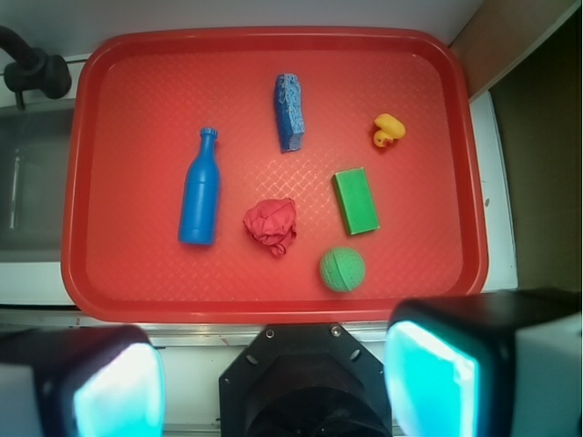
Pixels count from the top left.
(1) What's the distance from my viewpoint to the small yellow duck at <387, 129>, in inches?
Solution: 12.1 in.
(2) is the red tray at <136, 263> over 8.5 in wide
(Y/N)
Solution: Y.
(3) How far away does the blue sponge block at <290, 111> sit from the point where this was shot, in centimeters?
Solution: 29.1 cm.
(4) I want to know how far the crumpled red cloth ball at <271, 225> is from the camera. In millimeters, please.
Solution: 281 mm.
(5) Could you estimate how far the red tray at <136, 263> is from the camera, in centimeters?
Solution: 29.7 cm.
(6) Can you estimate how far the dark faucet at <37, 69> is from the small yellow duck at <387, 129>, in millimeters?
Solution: 374 mm.
